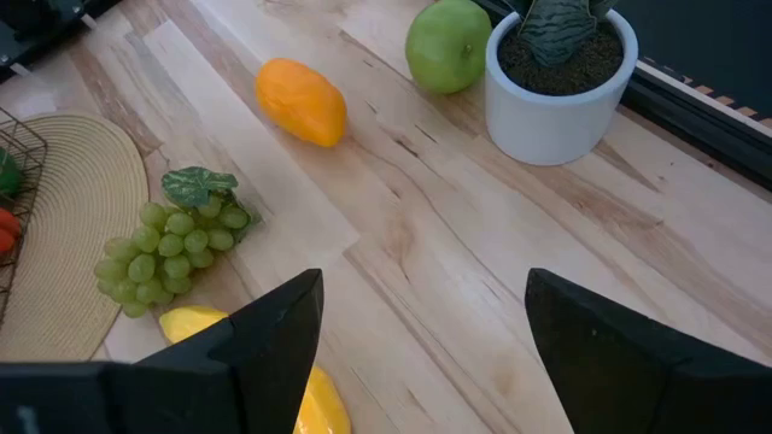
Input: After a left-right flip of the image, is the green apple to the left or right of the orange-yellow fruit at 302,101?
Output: left
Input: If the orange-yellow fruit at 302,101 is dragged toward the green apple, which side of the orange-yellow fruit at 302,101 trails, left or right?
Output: left
